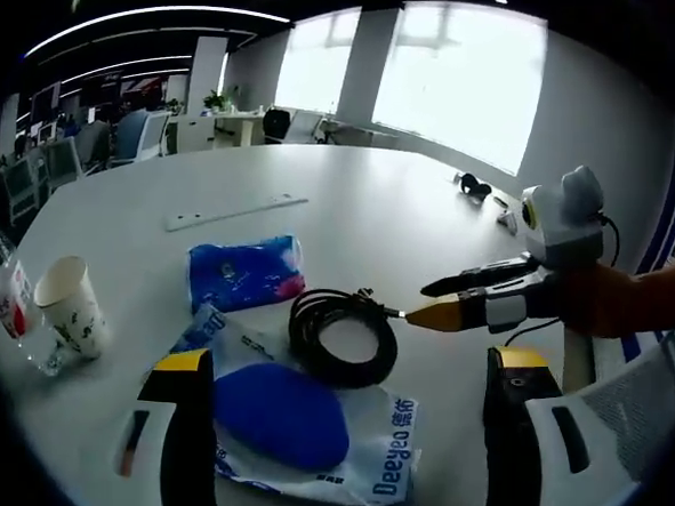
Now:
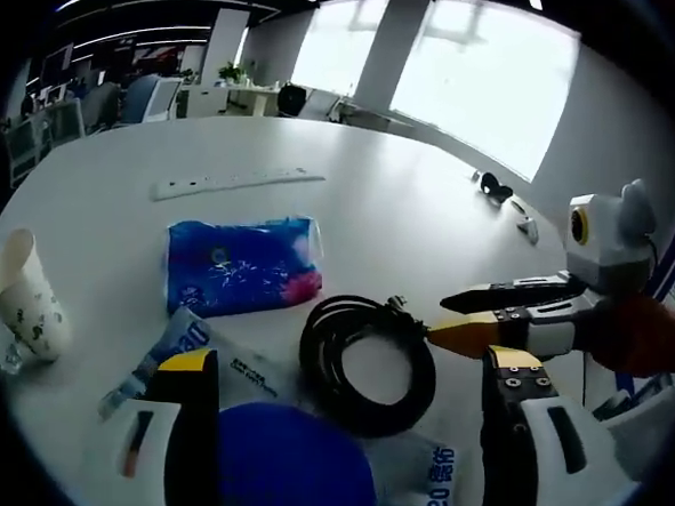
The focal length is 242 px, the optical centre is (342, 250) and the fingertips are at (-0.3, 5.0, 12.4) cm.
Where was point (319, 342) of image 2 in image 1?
[302, 324]
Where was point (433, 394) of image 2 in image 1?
[395, 356]
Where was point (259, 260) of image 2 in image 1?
[257, 270]
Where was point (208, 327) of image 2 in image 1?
[224, 316]
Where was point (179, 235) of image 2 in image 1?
[197, 255]
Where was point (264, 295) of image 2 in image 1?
[263, 294]
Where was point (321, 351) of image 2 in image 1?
[304, 330]
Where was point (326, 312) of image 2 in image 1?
[306, 303]
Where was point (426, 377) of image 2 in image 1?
[389, 344]
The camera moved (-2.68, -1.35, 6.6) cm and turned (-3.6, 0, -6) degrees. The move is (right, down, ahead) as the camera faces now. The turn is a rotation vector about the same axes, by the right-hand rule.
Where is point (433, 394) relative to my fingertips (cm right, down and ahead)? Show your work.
In image 1: (395, 356)
Lens distortion: too large to triangulate
Depth: about 14.8 cm
Right of the camera: about 6.8 cm
Down from the camera: about 10.8 cm
From the fingertips = (right, down, depth) - fingertips = (6.8, 10.8, 14.8) - (-0.3, 5.0, 12.4) = (7.1, 5.8, 2.4) cm
Between the fingers? no
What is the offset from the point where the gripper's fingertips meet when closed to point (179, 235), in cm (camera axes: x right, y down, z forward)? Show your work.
In image 1: (197, 255)
Lens distortion: large, but it has little effect on this depth
With the camera's turn undone = (197, 255) rotated by (3.6, 0, 6) degrees = (198, 225)
Parallax in x = 198 - 179 = 19 px
Pixels from centre = 198 - 342 = -144 px
Depth = (focal length * move right - pixels from centre * move ahead) / parallax = (242 * (-2.68) - (-144) * 6.6) / 19 = (-648.56 - (-950.4)) / 19 = 301.84 / 19 = 15.9 cm
Right of the camera: about -12.8 cm
Down from the camera: about -1.1 cm
From the fingertips = (right, down, depth) - fingertips = (-12.8, -1.1, 15.9) - (-0.3, 5.0, 12.4) = (-12.5, -6.1, 3.5) cm
Between the fingers? no
